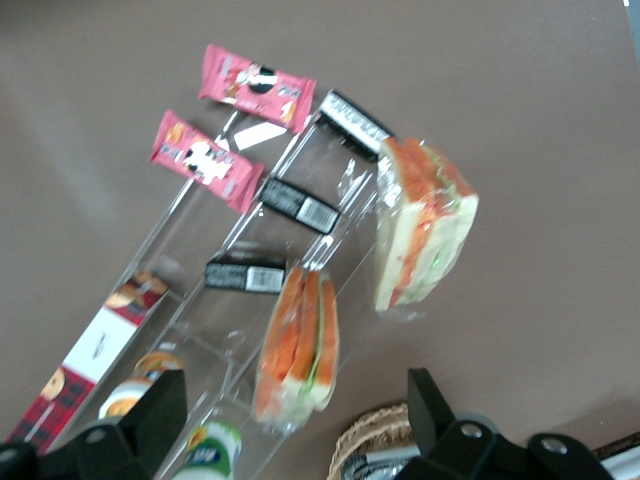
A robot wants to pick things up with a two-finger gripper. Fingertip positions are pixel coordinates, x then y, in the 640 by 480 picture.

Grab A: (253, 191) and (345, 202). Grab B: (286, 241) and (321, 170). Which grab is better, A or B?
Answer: B

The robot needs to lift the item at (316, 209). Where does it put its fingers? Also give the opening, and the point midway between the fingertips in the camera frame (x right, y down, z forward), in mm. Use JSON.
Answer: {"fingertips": [[287, 228], [310, 180]], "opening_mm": 52, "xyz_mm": [-25, -35, 376]}

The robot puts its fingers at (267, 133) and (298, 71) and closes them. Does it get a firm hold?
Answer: Yes

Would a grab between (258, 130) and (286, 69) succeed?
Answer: Yes

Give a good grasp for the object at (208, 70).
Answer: [[247, 125], [266, 64]]

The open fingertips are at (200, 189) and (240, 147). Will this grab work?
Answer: Yes

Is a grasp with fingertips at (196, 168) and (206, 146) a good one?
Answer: No

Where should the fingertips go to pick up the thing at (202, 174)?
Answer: [[196, 188], [224, 136]]

